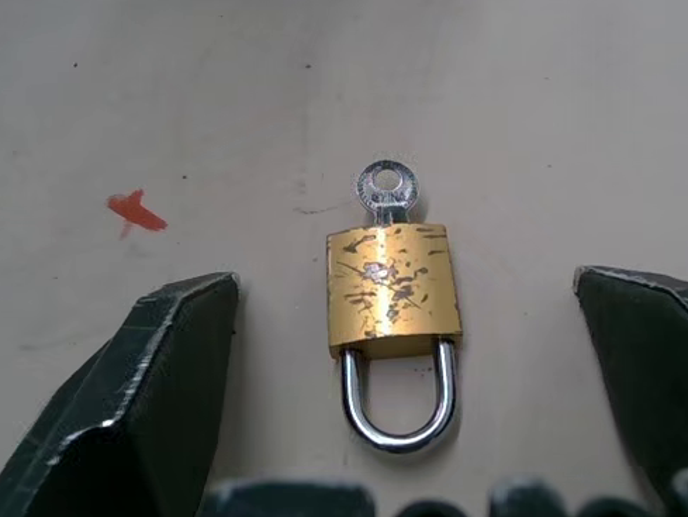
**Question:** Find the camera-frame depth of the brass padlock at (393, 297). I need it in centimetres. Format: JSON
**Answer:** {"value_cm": 9.6}

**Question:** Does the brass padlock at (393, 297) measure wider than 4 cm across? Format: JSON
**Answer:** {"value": false}

